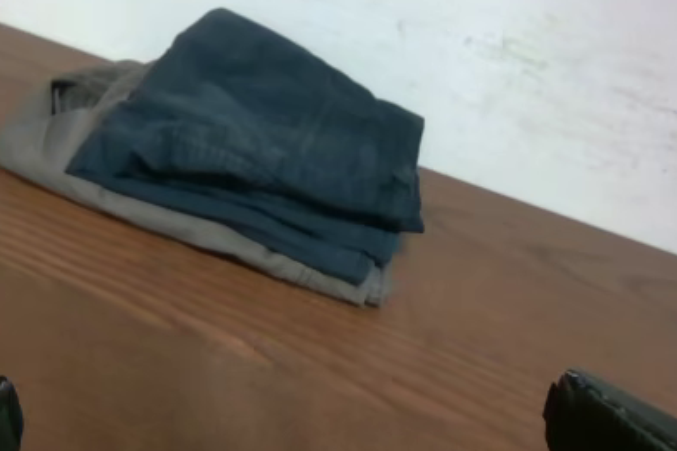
**Side offset from my fingertips to the blue fabric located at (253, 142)?**
2.3 centimetres to the left.

**Going 10 centimetres along the direction the fingers point: short of the blue fabric still? (Y/N)**
Y

